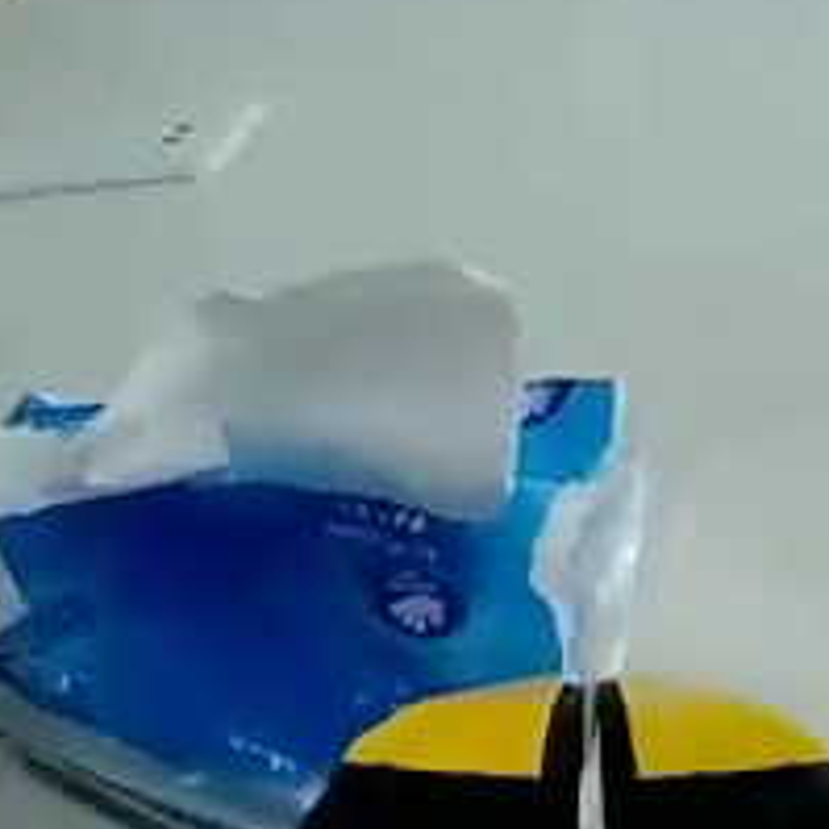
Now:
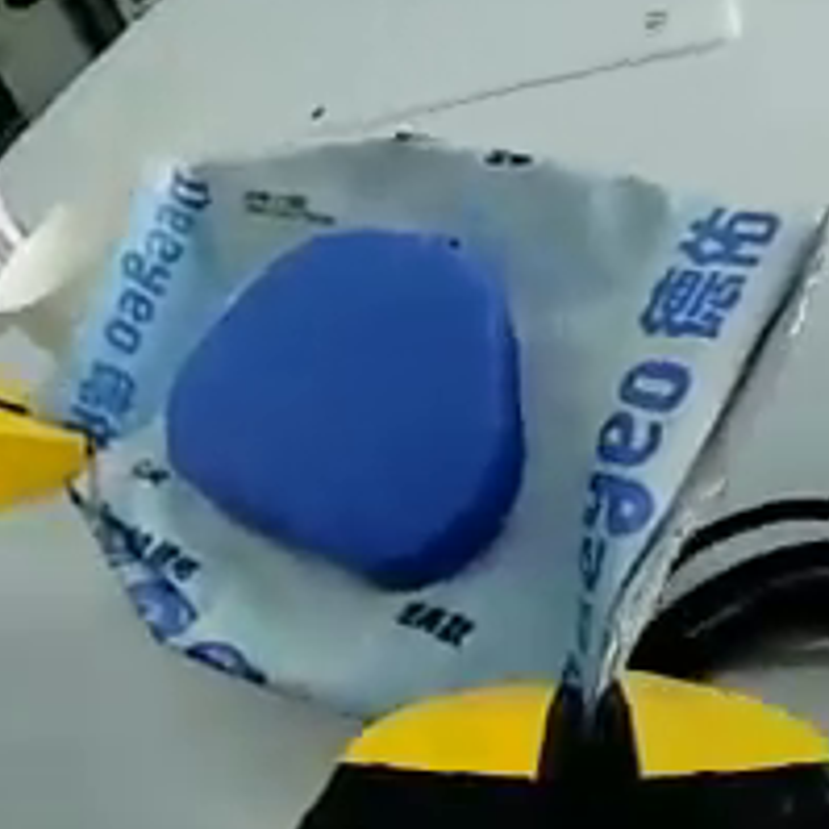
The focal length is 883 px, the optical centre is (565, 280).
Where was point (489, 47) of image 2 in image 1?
[90, 129]
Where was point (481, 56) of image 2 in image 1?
[79, 137]
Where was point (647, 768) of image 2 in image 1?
on the gripper
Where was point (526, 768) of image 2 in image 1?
on the gripper
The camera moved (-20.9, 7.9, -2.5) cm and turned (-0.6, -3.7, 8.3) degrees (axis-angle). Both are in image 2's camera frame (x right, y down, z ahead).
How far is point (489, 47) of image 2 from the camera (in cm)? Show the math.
Match in image 1: (90, 129)
Lens distortion: too large to triangulate
Depth ≈ 48.7 cm
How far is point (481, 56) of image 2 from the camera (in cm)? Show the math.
Match in image 1: (79, 137)
Lens distortion: too large to triangulate
Depth ≈ 48.3 cm
